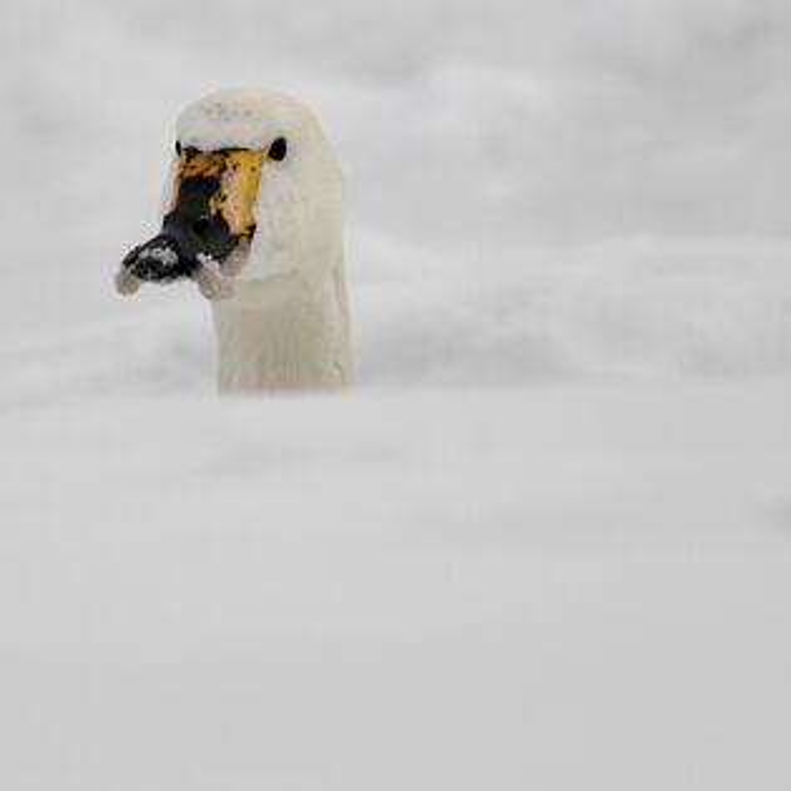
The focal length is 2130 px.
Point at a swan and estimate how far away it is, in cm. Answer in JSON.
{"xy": [257, 239], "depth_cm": 100.9}
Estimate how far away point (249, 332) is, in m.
1.081
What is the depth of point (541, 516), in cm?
55.4
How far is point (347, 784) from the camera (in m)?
0.493
